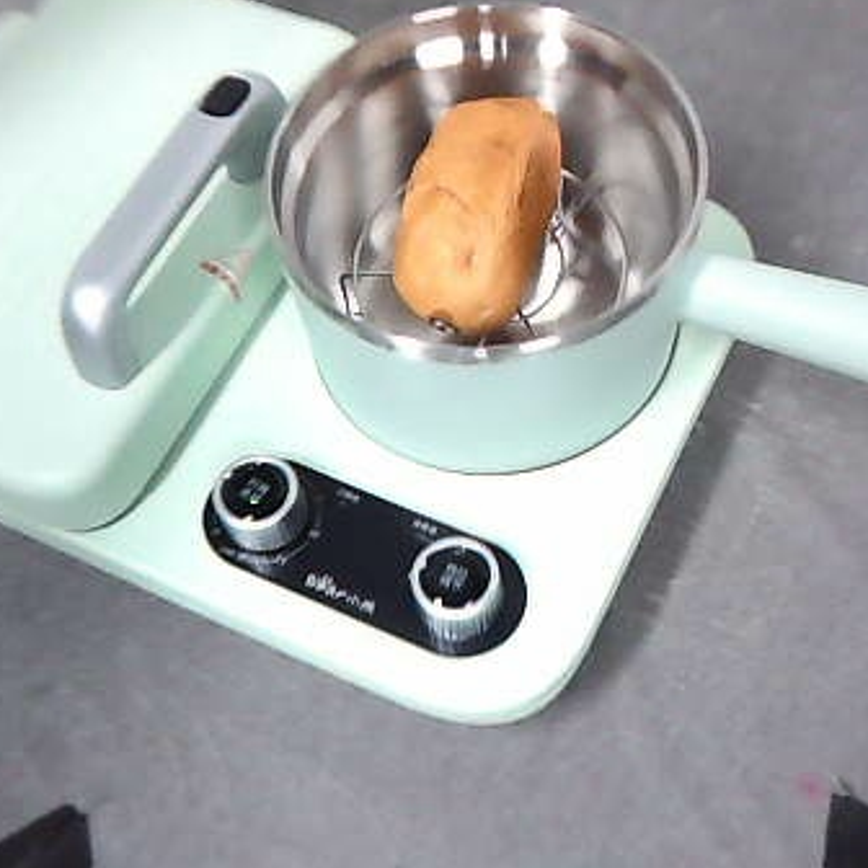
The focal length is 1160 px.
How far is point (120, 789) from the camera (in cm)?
47.4
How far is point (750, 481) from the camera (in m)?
0.51
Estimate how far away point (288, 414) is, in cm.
47.6
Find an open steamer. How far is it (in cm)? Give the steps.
Pixel: (489, 233)
Opposite edges: (530, 4), (632, 418)
Span in pixels = sqrt((632 - 530)^2 + (418 - 4)^2) = 426 px
Actual span: about 15.7 cm
Distance from the camera = focal length * actual span / span in pixels = 1160 * 15.7 / 426 = 42.8 cm
